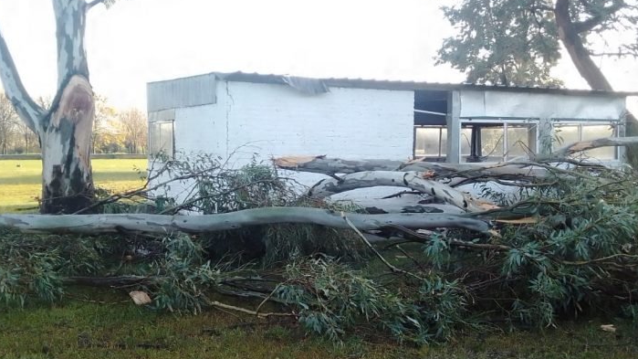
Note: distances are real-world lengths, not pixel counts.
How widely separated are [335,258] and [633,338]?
9.74 ft

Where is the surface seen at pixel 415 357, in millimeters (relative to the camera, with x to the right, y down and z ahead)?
(728, 1338, 4562)

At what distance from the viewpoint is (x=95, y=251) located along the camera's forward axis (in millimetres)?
6965

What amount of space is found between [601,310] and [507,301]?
0.91m

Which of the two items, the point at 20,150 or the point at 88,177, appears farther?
the point at 20,150

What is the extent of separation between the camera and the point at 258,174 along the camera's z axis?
24.3 ft

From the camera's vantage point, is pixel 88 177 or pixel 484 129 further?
pixel 484 129

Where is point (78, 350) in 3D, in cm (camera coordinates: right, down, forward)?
(-185, 132, 485)

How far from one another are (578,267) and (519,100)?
8.11 metres

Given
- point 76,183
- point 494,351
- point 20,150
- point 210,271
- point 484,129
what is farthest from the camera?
point 20,150

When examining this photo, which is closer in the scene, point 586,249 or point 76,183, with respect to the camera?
point 586,249

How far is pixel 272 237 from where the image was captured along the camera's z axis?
6.63m

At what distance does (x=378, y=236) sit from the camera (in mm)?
6794

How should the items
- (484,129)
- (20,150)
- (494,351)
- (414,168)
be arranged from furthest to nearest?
(20,150)
(484,129)
(414,168)
(494,351)

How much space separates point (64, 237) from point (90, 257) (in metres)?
0.39

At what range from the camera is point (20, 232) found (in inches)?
261

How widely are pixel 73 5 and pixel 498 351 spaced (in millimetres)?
8694

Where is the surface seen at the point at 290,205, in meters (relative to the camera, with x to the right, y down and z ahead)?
(-0.32, 0.29, 6.98)

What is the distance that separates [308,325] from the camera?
4.89m

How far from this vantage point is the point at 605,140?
311 inches

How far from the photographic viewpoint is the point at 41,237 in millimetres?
6759

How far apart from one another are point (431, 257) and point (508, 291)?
759mm

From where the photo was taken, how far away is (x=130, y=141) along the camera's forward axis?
59966 mm
